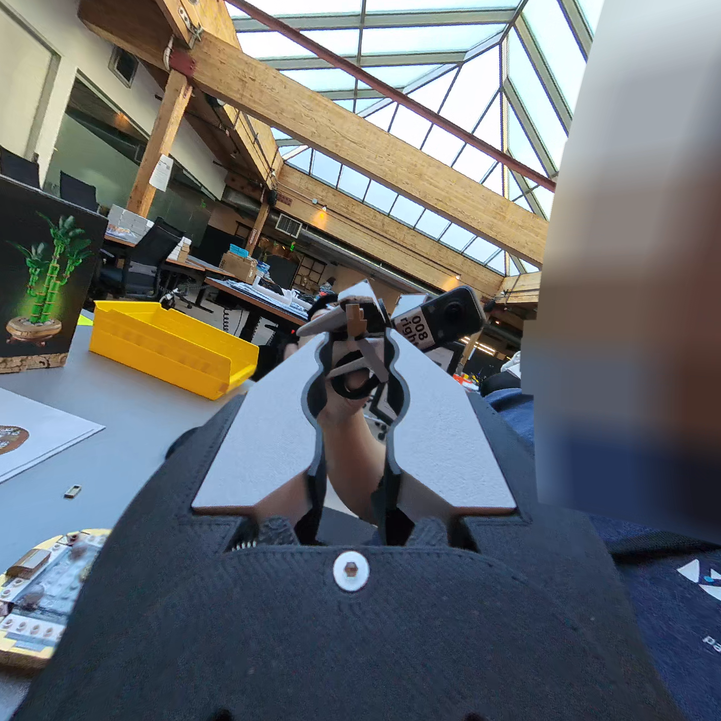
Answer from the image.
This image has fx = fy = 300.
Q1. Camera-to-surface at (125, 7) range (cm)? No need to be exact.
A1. 367

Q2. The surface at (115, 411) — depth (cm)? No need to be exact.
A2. 47

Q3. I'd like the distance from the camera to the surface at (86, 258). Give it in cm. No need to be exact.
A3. 48

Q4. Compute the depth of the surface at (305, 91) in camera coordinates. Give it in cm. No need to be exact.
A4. 396

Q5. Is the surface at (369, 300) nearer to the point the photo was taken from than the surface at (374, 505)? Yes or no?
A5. yes

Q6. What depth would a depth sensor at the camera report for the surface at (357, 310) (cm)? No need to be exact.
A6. 15

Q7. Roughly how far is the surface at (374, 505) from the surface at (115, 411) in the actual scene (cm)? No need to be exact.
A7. 42

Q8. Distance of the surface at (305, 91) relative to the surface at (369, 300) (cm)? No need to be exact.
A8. 521

